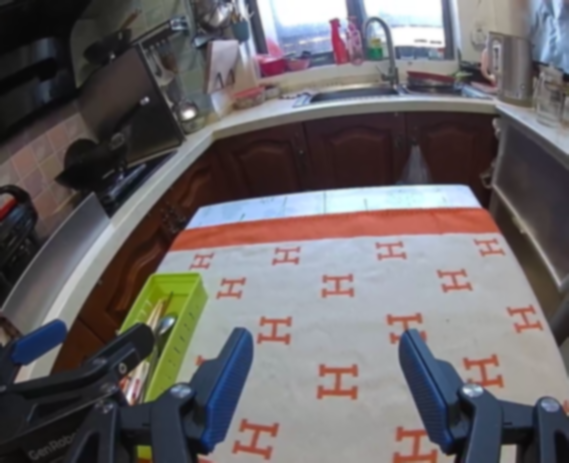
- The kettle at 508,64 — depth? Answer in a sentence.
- It's about 66.6 cm away.
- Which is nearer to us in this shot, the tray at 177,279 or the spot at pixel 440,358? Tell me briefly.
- The spot at pixel 440,358, it seems.
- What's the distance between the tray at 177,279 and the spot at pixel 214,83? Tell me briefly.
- Close to 95.4 cm.
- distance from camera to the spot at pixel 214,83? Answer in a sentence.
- Its depth is about 107.4 cm.
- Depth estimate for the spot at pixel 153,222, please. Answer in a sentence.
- The depth is 71.2 cm.
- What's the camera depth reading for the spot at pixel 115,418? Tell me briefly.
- 6.2 cm or so.
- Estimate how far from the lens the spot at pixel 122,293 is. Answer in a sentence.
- The spot at pixel 122,293 sits about 57.8 cm away.
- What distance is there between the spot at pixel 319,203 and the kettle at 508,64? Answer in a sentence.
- That's roughly 94.5 cm.
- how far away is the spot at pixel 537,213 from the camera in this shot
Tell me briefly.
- Estimated at 58.6 cm.
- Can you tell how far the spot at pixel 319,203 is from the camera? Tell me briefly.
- Looks like 60.3 cm.
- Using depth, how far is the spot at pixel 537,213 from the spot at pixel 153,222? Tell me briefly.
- Straight line: 110.3 cm.
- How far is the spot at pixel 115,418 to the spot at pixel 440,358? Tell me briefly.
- Just about 32.6 cm.
